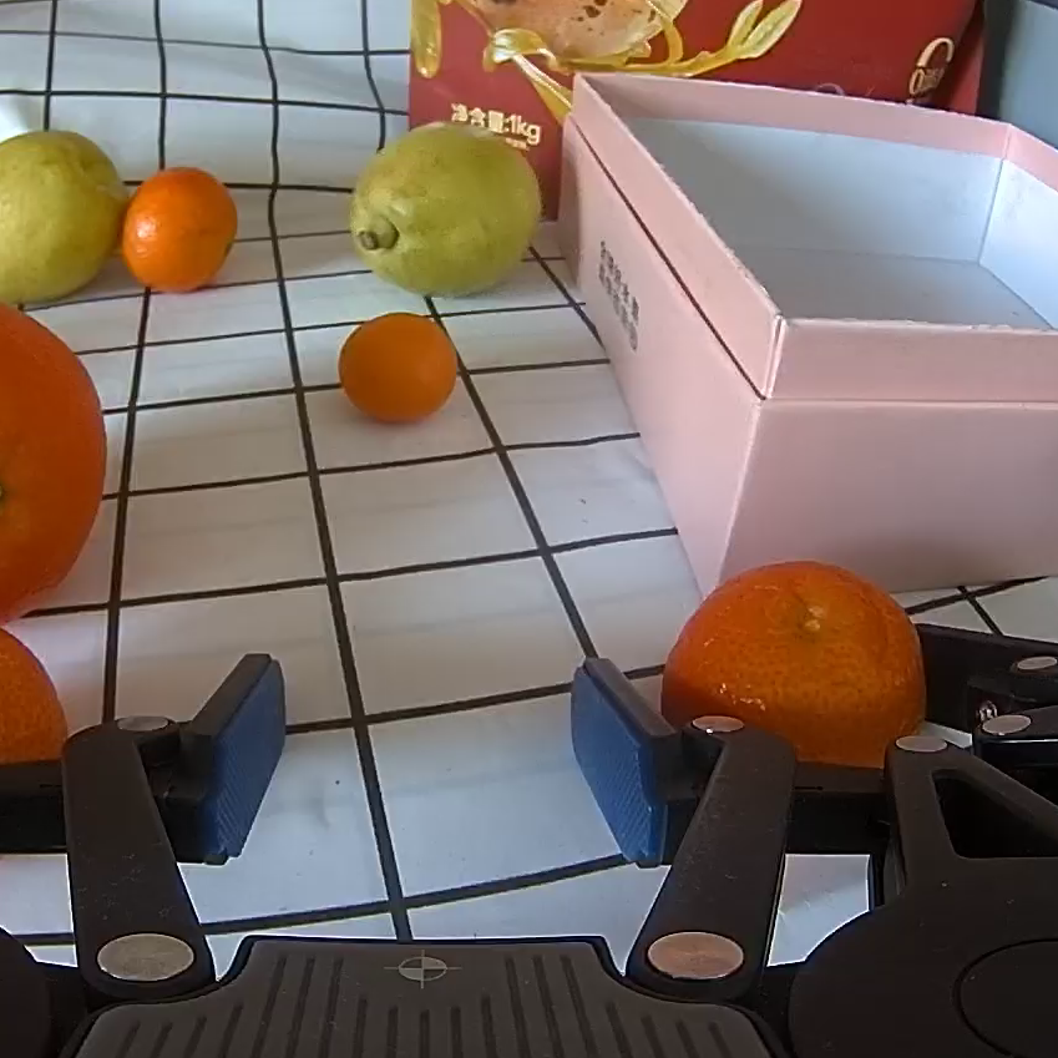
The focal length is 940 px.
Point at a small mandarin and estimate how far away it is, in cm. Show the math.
Location: (399, 362)
Endpoints: (338, 368), (456, 368)
Apparent span = 456 − 338 = 118 px
Real span ≈ 3.0 cm
Depth = focal length × real span / apparent span = 940 × 3.0 / 118 = 23.9 cm
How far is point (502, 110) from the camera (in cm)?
35.1
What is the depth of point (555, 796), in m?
0.153
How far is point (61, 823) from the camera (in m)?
0.089
